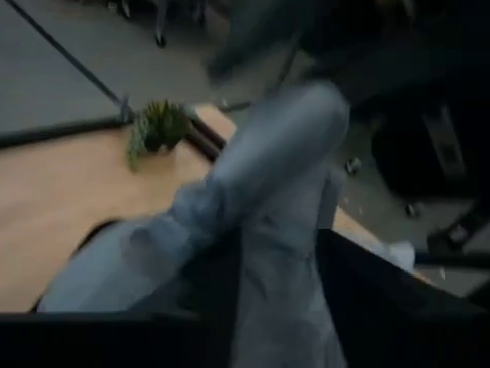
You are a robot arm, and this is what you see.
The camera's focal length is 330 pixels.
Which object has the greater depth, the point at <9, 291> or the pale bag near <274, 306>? The point at <9, 291>
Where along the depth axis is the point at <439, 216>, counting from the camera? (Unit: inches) 107.2 inches
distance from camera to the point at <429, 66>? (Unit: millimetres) 118 millimetres
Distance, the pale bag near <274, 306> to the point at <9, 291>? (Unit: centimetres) 44.8 centimetres
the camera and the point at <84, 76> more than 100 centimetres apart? Yes
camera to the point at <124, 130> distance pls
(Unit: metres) 0.754 metres
